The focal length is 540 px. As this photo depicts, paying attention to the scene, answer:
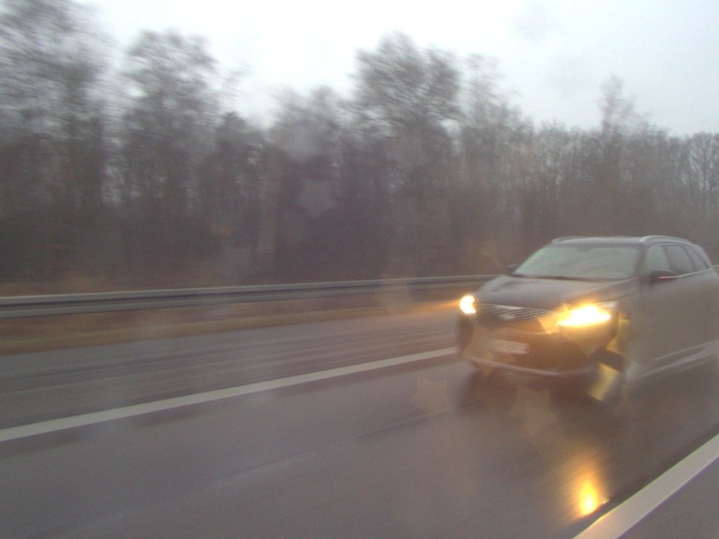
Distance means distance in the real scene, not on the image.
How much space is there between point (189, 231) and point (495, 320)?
50.8m

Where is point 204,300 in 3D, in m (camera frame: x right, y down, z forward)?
(-2.92, 0.56, 10.02)

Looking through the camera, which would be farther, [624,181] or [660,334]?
[624,181]

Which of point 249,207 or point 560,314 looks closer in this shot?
point 560,314

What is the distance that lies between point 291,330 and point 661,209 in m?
41.9

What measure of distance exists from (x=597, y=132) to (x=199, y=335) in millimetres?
45937

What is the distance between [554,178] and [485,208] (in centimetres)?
2188

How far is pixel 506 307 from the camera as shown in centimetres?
624

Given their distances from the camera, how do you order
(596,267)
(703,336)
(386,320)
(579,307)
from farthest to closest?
1. (386,320)
2. (596,267)
3. (703,336)
4. (579,307)

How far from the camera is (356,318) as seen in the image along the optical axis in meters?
12.0

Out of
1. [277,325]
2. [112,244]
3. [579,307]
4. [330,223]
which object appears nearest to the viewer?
[579,307]

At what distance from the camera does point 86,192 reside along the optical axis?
136 feet

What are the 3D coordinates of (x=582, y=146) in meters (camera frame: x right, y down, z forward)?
(20.03, -10.73, 49.67)

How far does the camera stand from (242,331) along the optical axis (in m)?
9.71

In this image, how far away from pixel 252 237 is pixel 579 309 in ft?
116

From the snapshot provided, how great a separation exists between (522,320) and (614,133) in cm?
4651

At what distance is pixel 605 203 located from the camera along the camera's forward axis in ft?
154

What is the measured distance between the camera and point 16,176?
31.1 m

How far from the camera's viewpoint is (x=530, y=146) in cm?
7640

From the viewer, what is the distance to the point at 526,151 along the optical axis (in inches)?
3017

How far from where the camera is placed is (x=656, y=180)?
4520cm

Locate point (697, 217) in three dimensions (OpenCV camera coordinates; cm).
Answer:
(2467, -369, 4095)

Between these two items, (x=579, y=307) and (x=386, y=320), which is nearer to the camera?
(x=579, y=307)
